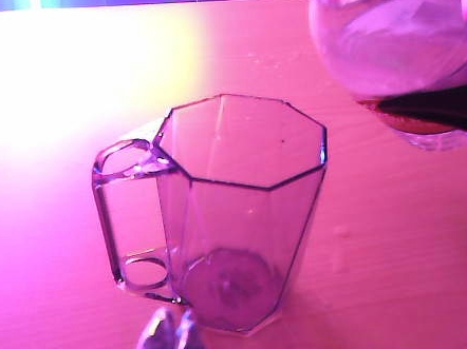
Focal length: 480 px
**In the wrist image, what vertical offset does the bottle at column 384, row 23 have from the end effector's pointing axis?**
Around 2.6 cm up, I think.

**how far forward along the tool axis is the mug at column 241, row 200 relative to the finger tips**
Roughly 8.9 cm.

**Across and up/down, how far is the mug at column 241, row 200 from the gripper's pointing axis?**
It's 1.5 cm right and 3.3 cm down.

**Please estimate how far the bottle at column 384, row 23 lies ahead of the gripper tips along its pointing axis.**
Roughly 12.9 cm.

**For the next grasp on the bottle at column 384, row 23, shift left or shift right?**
right

